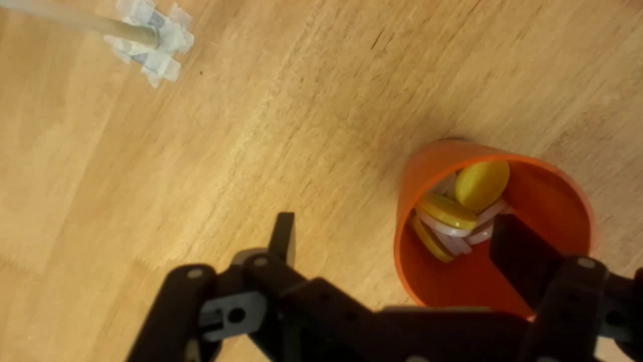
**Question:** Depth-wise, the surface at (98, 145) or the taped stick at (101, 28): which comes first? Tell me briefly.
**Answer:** The taped stick at (101, 28), by the look of it.

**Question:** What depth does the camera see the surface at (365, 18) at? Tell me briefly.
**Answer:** That's 20.5 centimeters.

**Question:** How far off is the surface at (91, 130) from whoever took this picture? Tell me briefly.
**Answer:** It's about 24.3 centimeters away.

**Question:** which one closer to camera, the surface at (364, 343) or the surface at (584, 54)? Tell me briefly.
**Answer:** The surface at (364, 343) is the nearer one.

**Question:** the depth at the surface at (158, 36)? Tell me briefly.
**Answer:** Estimated at 21.9 centimeters.

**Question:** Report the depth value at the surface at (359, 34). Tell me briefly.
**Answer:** About 20.8 centimeters from the camera.

